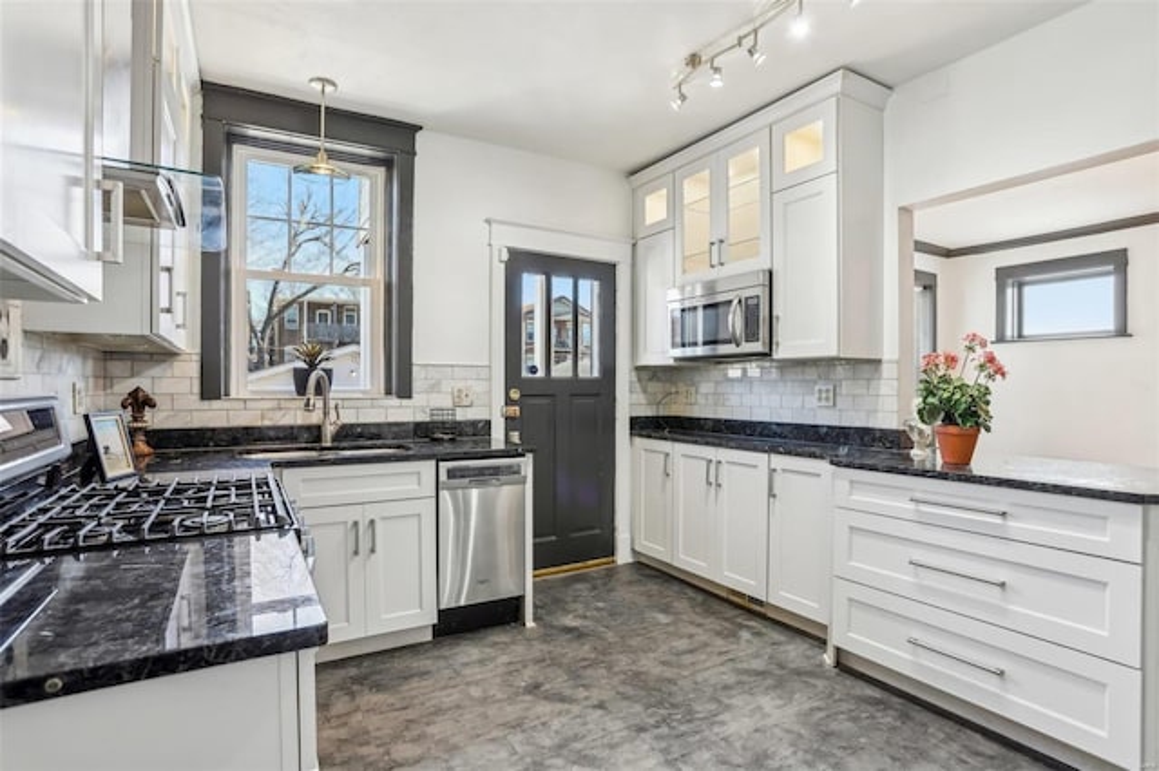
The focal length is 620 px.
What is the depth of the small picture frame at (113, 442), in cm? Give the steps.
Edges: (102, 412), (119, 480)
True span ≈ 23.3 cm
Apparent span = √((119 − 102)² + (480 − 412)²) = 70 px
Depth = focal length × true span / apparent span = 620 × 23.3 / 70 = 206.4 cm
